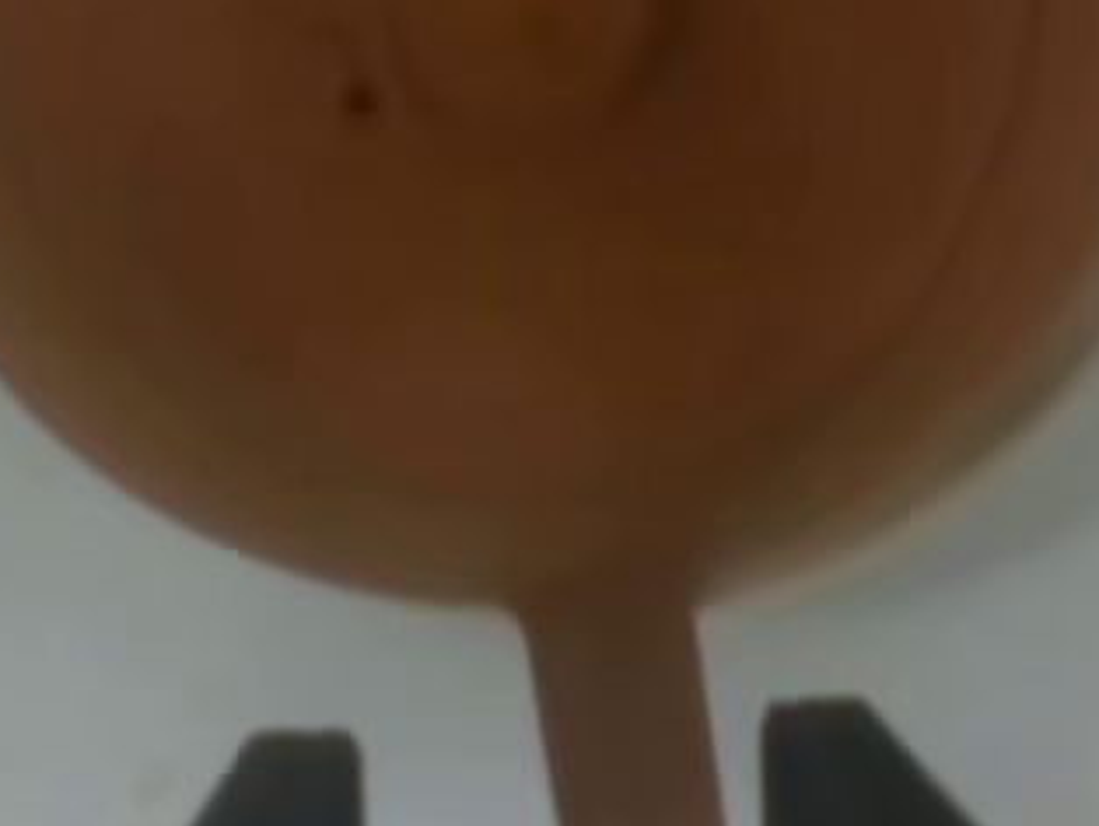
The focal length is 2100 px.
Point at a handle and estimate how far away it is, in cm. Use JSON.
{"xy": [614, 645], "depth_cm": 18.8}
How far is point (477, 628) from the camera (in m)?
0.190
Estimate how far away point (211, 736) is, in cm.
19.3
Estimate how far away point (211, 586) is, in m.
0.191
